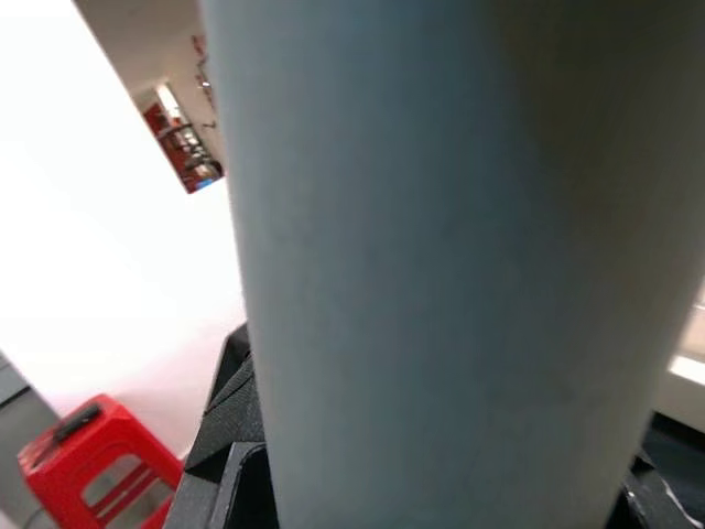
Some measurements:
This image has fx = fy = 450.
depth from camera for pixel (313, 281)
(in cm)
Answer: The distance from the camera to pixel (313, 281) is 4.8 cm.
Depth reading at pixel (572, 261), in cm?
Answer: Pixel (572, 261) sits 4.2 cm from the camera.
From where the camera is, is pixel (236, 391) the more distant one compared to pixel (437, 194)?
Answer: Yes.
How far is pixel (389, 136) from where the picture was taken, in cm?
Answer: In this image, the depth of pixel (389, 136) is roughly 4.0 cm.
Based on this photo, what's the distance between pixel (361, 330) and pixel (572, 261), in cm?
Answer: Between pixel (361, 330) and pixel (572, 261), the distance is 2.2 cm.
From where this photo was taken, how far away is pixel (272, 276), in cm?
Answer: Pixel (272, 276) has a depth from the camera of 5.2 cm.
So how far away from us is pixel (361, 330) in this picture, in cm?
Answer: The range from the camera to pixel (361, 330) is 4.8 cm.
